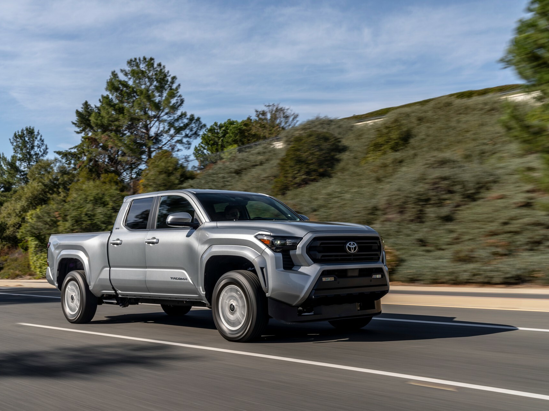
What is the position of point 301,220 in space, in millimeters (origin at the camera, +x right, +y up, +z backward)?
(378, -205, -8140)

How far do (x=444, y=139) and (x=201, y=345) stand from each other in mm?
21489

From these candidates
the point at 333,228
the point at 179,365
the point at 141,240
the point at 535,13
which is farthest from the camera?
the point at 535,13

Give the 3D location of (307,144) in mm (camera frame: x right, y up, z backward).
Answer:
(1587, 2910, -27575)

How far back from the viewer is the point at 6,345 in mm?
7407

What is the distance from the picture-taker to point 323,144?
27979 millimetres

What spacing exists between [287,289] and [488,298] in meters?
5.35

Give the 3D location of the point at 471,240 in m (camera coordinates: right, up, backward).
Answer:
(5.04, -0.90, -14.92)

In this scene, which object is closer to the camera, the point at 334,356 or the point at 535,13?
the point at 334,356

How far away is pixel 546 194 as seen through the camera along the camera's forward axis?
15.6m

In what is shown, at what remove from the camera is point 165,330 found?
8390mm

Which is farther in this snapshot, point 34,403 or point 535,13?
point 535,13

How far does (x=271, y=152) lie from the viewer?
34.8m

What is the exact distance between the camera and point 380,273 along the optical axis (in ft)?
23.5

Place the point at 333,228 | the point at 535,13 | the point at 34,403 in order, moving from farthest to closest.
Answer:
the point at 535,13 → the point at 333,228 → the point at 34,403

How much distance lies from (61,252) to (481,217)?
430 inches

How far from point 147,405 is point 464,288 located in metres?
9.24

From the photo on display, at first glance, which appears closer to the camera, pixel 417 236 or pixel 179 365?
pixel 179 365

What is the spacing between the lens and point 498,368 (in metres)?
5.42

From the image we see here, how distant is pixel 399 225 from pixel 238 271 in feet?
36.0

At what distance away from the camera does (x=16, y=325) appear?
943 centimetres

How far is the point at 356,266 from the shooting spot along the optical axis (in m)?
6.85

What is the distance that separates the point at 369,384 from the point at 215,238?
294 cm
